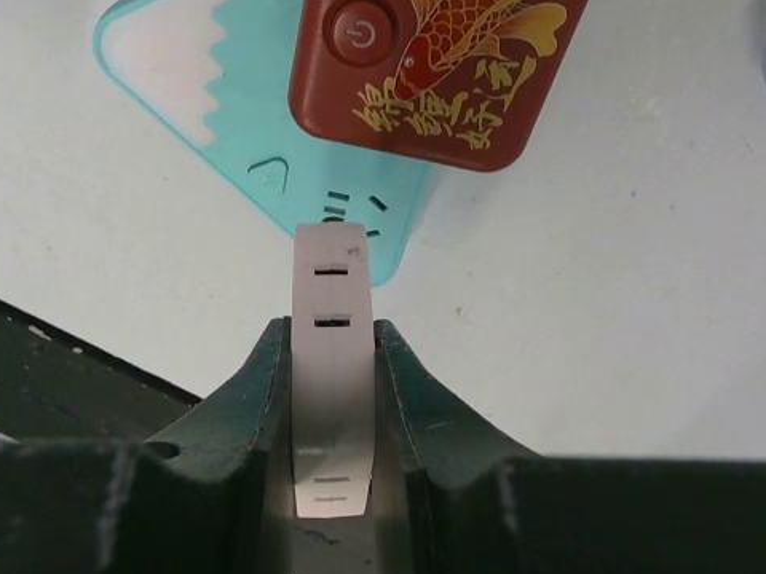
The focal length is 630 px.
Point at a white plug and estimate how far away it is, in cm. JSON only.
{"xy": [332, 281], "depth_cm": 12.9}
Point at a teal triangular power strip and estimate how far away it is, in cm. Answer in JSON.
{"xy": [200, 51], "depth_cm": 18.8}
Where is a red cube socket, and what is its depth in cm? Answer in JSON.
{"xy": [439, 21], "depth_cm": 11.6}
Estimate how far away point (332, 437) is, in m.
0.12
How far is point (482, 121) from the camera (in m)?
0.13
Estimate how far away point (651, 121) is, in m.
0.21
